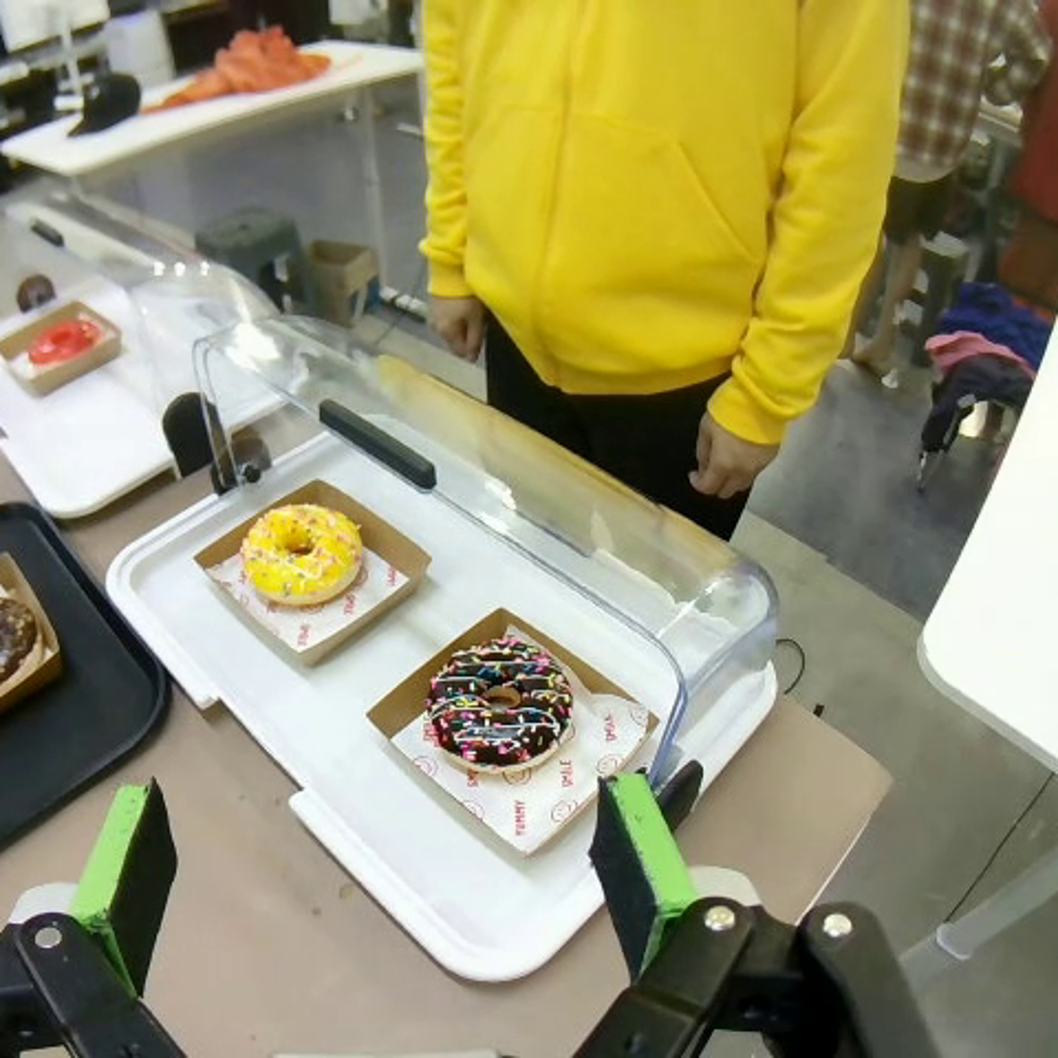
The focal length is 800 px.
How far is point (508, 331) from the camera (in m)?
0.877
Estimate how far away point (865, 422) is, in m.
2.099
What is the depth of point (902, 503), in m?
1.836
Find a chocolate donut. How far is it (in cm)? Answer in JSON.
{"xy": [503, 699], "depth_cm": 49.2}
